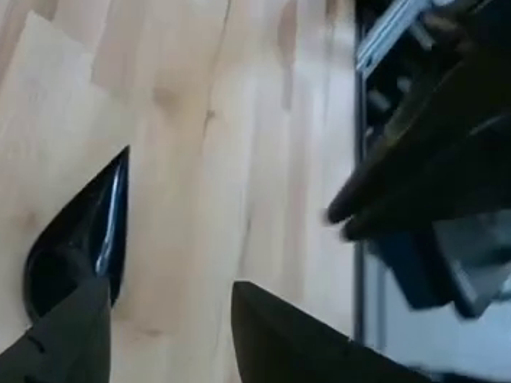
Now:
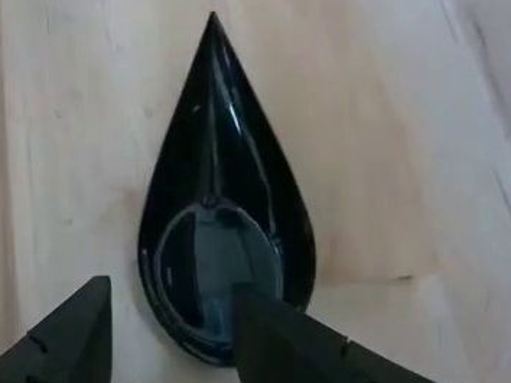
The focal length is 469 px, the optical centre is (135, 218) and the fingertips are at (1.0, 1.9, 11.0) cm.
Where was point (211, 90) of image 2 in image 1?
[104, 189]
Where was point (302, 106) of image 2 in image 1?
[145, 221]
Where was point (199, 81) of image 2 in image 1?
[101, 181]
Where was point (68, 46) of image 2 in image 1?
[36, 113]
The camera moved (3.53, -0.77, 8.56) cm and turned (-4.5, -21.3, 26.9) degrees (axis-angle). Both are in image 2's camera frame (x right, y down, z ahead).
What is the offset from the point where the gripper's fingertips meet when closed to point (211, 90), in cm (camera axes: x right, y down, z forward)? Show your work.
In image 1: (104, 189)
Lens distortion: small
Corrected for the turn = (104, 189) rotated by (4.5, 21.3, -26.9) degrees = (257, 127)
Disparity in x = 257 - 211 = 46 px
Pixels from centre = 257 - 135 = 122 px
Depth = (focal length * move right - pixels from centre * move ahead) / disparity = (469 * 3.53 - 122 * 8.56) / 46 = (1655.57 - 1044.32) / 46 = 611.25 / 46 = 13.3 cm
Right of the camera = (x - centre x) * depth / focal length = (211 - 135) * 13.3 / 469 = 2.2 cm
Down from the camera = (y - centre y) * depth / focal length = (90 - 218) * 13.3 / 469 = -3.6 cm
From the fingertips = (right, down, depth) - fingertips = (2.2, -3.6, 13.3) - (1.0, 1.9, 11.0) = (1.2, -5.5, 2.3) cm
Would the fingertips close on that exact spot? no
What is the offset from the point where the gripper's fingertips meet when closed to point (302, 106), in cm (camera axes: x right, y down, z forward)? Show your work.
In image 1: (145, 221)
Lens distortion: small, but the parallax is too slight for a reliable depth
Depth by eye: about 16.0 cm
Right of the camera = (x - centre x) * depth / focal length = (302 - 135) * 16.0 / 469 = 5.7 cm
Down from the camera = (y - centre y) * depth / focal length = (106 - 218) * 16.0 / 469 = -3.8 cm
From the fingertips = (right, down, depth) - fingertips = (5.7, -3.8, 16.0) - (1.0, 1.9, 11.0) = (4.7, -5.7, 5.0) cm
Would the fingertips close on that exact spot? no
